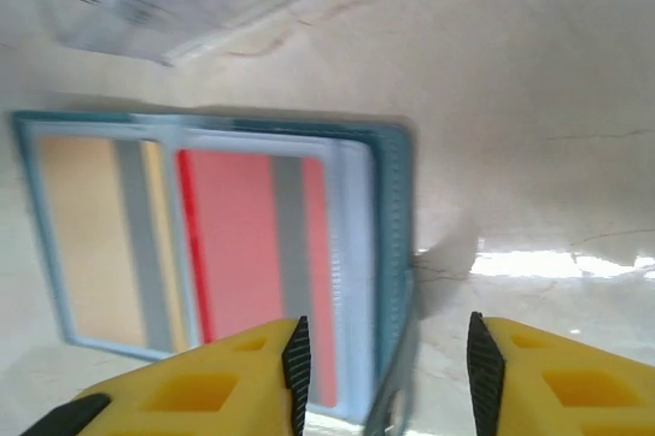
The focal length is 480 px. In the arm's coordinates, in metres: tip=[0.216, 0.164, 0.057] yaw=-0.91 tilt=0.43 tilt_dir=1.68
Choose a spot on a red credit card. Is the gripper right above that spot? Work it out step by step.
Red credit card: pixel (256, 207)
Where the gripper would land: (449, 247)
Error right in the picture ≈ -0.061 m
Error up in the picture ≈ 0.007 m
Picture right, in the arm's axes = (cos(yaw), sin(yaw)) = (cos(-0.91), sin(-0.91)) = (0.614, -0.790)
Picture up, in the arm's axes = (-sin(yaw), cos(yaw)) = (0.790, 0.614)
Move = error right · picture right + error up · picture up = -0.061 · (0.614, -0.790) + 0.007 · (0.790, 0.614) = (-0.032, 0.052) m
New position = tip + move = (0.216, 0.164) + (-0.032, 0.052) = (0.184, 0.216) m
Length of the move = √((-0.032)² + 0.052²) = 0.061 m
Lined up (within 0.02 m)? 0.061 ≥ 0.02, so no
